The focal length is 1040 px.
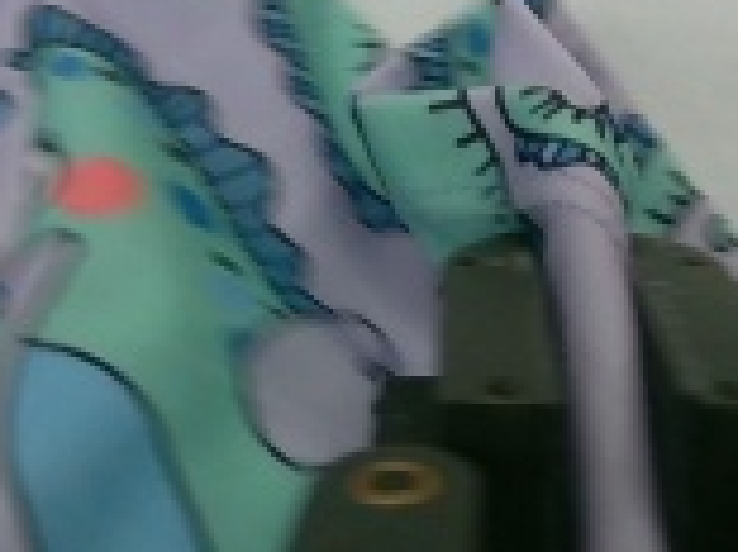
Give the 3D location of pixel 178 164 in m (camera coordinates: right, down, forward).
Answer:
(-0.028, -0.016, 0.160)

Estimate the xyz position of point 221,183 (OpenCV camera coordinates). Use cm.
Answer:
(-2.1, -1.3, 15.7)

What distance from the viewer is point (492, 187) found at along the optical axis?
0.407ft

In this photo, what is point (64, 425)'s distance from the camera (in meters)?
0.116

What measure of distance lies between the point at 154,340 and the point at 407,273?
0.111 feet

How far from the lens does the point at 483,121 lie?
0.125 metres

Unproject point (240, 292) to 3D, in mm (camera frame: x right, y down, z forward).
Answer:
(-16, 2, 137)

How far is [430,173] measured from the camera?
0.131m

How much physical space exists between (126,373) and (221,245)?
0.029 m

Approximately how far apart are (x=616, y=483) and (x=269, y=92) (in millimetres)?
98

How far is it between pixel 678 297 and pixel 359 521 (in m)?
0.039

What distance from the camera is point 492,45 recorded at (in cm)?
13.6

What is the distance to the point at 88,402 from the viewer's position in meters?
0.118

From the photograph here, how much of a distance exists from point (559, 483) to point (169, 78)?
113 mm

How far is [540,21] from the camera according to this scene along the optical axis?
13.5 cm

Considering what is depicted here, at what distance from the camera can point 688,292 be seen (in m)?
0.094

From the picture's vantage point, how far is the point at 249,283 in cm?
13.9
